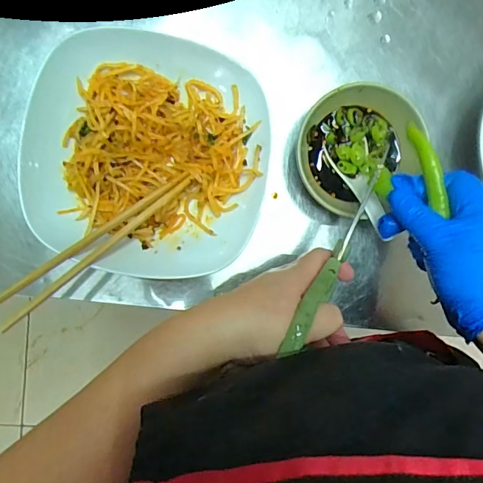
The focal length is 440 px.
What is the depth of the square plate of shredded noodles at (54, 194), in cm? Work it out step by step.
Edges: (18, 153), (269, 153)
Actual size ~ 21.9 cm
Apparent size = 269 - 18 = 251 px
Depth = focal length * actual size / apparent size = 440 * 21.9 / 251 = 38.4 cm
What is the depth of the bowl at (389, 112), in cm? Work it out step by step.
Edges: (301, 181), (414, 106)
Actual size ~ 12.6 cm
Apparent size = sqrt((414 - 301)**2 + (181 - 106)**2) = 136 px
Depth = focal length * actual size / apparent size = 440 * 12.6 / 136 = 40.8 cm
